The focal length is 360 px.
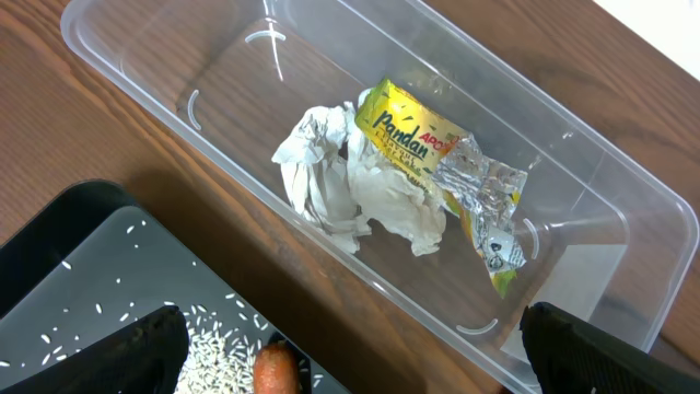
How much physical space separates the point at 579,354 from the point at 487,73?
0.170m

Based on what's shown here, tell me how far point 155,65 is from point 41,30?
8.8 centimetres

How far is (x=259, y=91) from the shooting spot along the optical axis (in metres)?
0.273

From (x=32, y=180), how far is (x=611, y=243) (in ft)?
1.276

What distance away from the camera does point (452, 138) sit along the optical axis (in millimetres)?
243

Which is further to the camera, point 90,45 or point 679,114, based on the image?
point 679,114

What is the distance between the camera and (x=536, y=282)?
267 millimetres

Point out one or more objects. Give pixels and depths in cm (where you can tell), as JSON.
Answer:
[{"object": "clear plastic rectangular tub", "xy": [253, 100]}, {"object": "yellow-green printed wrapper", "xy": [421, 136], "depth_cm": 24.2}, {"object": "crumpled white paper tissue", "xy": [350, 186], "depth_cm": 23.8}]

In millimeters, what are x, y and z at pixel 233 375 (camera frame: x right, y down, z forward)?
(-79, 117, 233)

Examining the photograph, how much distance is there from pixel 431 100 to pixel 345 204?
0.093 m

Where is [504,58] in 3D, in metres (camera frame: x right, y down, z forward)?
(0.132, -0.121, 0.306)

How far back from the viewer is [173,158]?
0.845ft

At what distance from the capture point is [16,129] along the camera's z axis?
0.251 metres

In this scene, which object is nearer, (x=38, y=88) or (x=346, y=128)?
(x=346, y=128)

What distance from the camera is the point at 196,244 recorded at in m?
0.249

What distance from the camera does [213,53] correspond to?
0.900 feet

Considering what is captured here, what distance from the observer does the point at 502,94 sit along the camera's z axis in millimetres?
206
